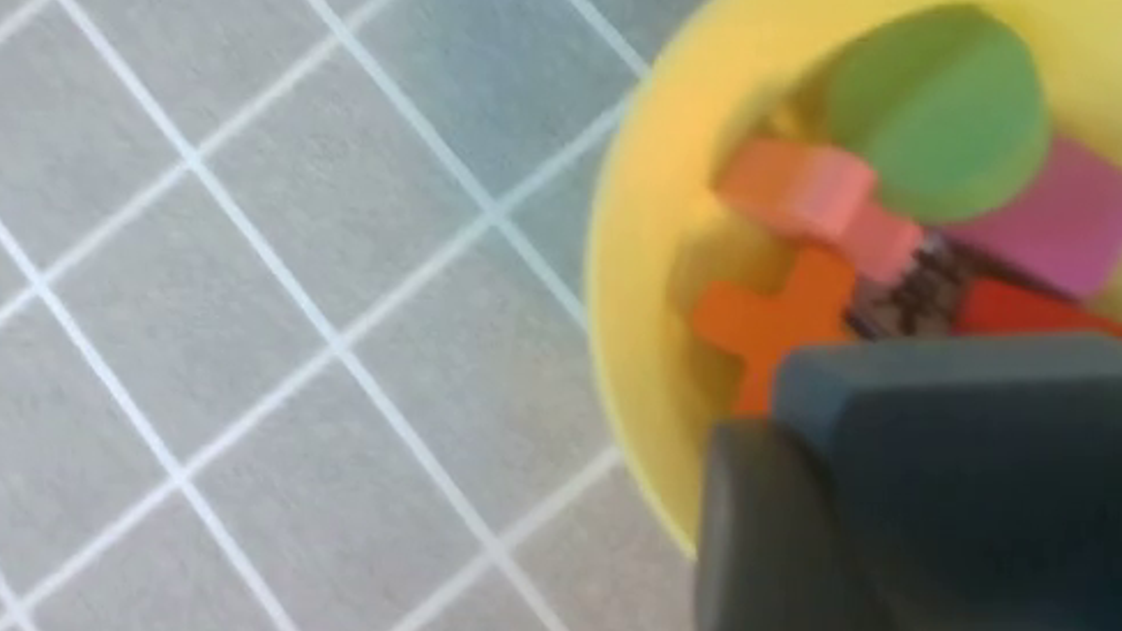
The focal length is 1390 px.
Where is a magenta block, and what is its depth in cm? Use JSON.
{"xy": [1065, 219], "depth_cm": 23.0}
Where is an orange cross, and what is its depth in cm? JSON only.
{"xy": [763, 325], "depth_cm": 23.5}
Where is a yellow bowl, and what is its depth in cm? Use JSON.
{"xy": [627, 245], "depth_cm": 22.7}
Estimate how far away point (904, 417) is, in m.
0.112
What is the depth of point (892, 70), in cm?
23.2
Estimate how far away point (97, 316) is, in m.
0.274
